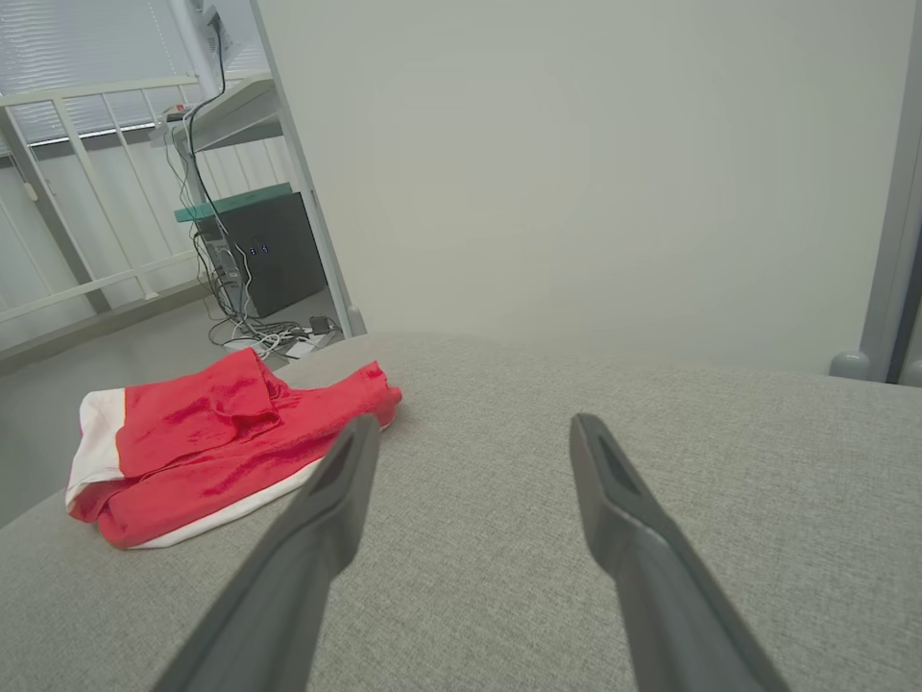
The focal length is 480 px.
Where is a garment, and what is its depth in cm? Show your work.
Position in the image: (203, 443)
Edge pixels: (66, 486), (401, 393)
Size in the image = √((401 − 66)² + (486 − 393)²) = 348 px
Physical size ≈ 23.8 cm
Depth = focal length × physical size / size in the image = 480 × 23.8 / 348 = 32.8 cm
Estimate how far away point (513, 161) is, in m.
0.73
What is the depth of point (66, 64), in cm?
221.1
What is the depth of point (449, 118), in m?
0.76
